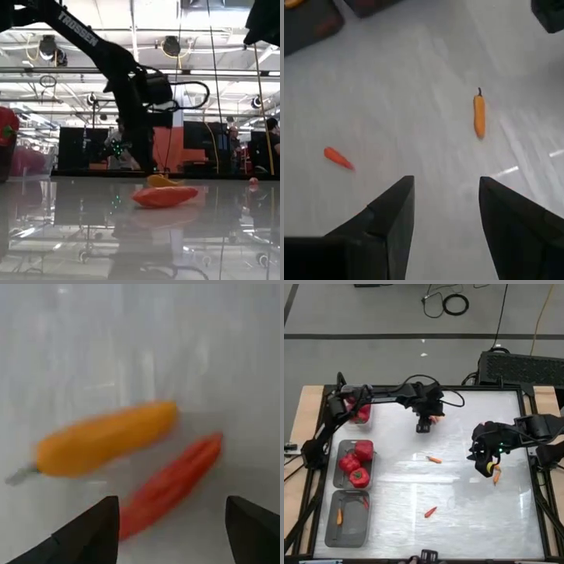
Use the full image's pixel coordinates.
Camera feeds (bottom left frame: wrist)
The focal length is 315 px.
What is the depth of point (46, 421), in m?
0.127
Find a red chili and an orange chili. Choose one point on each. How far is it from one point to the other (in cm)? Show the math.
Red chili: pixel (169, 485), depth ≈ 11.6 cm
Orange chili: pixel (102, 441), depth ≈ 11.6 cm
Gap across the image ≈ 2.9 cm
Depth gap = 11.6 - 11.6 = 0.0 cm
Straight-line distance = √(gap across the image² + depth gap²) = √(2.9² + 0.0²) = 2.9 cm
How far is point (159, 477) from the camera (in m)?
0.117
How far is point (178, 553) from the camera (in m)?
0.124
